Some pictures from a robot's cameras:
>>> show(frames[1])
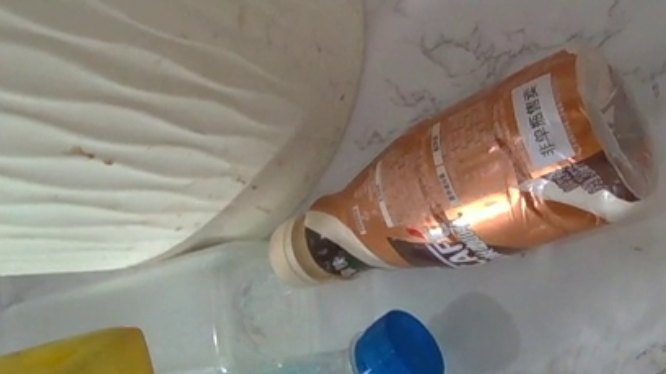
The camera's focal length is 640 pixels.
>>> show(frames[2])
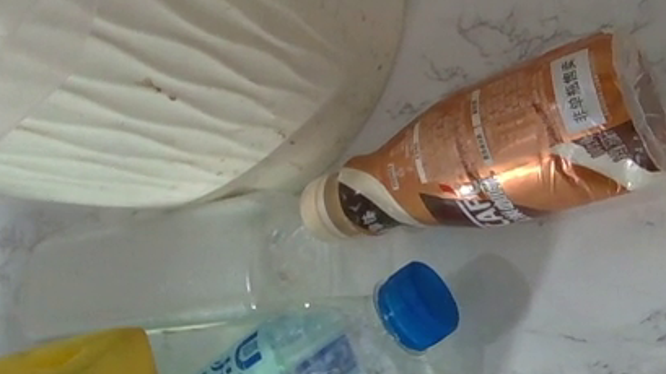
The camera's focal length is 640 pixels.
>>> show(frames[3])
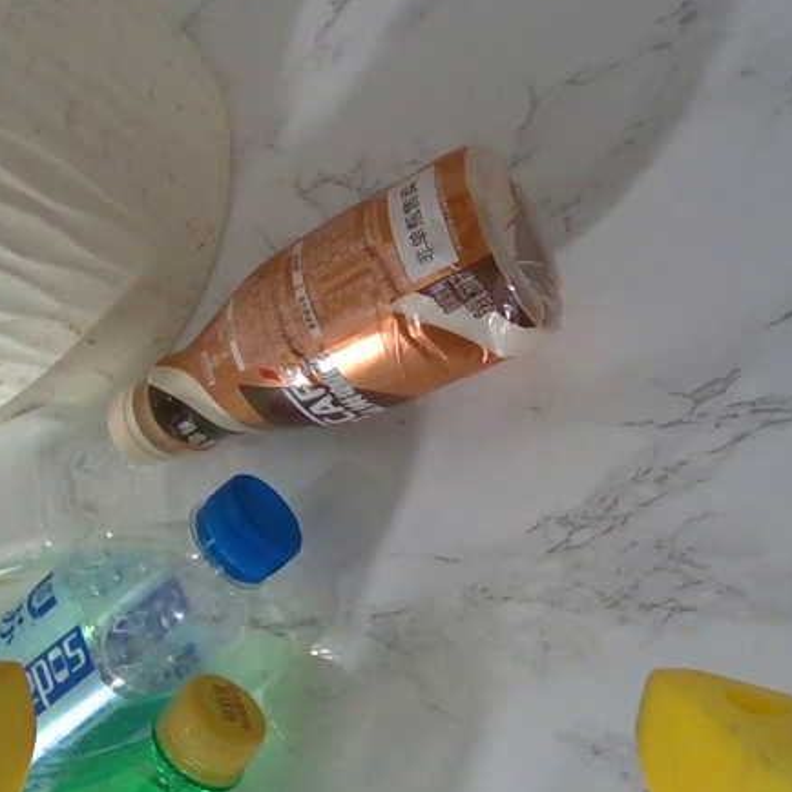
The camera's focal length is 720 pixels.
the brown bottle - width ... 54 millimeters
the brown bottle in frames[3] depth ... 191 millimeters
